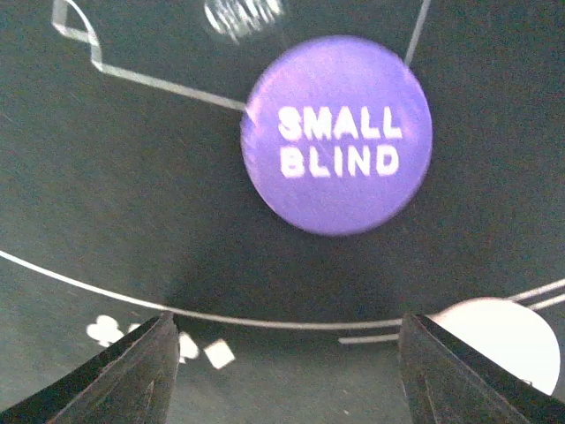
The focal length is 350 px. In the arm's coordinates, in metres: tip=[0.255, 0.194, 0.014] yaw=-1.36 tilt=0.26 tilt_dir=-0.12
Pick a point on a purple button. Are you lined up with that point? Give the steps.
Purple button: pixel (336, 124)
Spot straight below the gripper: (287, 326)
Gap right in the image ≈ 0.011 m
Gap up in the image ≈ 0.056 m
Image right, in the arm's axes = (cos(yaw), sin(yaw)) = (cos(-1.36), sin(-1.36)) = (0.209, -0.978)
Image up, in the arm's axes = (-sin(yaw), cos(yaw)) = (0.978, 0.209)
Move = gap right × image right + gap up × image up = 0.011 × (0.209, -0.978) + 0.056 × (0.978, 0.209) = (0.057, 0.001) m
Goal = tip + move = (0.255, 0.194) + (0.057, 0.001) = (0.312, 0.195) m
Distance to move = √(0.057² + 0.001²) = 0.057 m
Lined up (within 0.02 m)? 0.057 ≥ 0.02, so no
